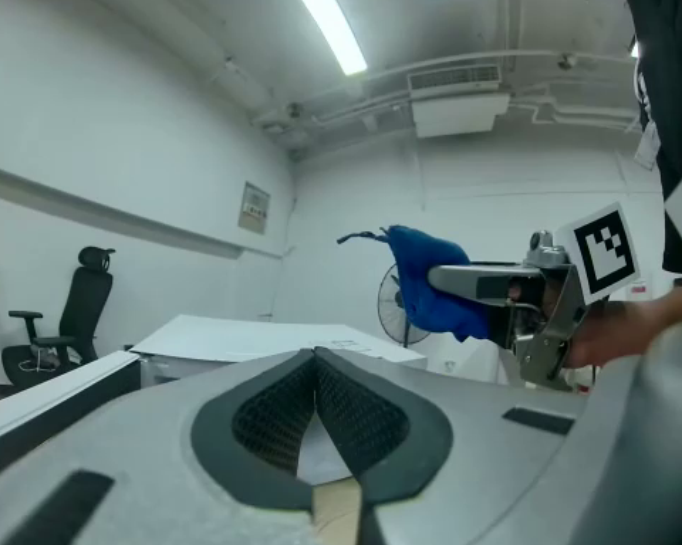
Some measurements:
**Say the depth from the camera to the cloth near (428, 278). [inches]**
Roughly 8.3in

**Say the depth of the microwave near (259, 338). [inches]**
Roughly 14.4in

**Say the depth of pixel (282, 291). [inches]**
Roughly 110.0in

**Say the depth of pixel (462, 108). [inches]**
Roughly 65.2in

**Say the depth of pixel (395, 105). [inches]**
Roughly 78.5in

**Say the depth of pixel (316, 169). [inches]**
Roughly 112.2in

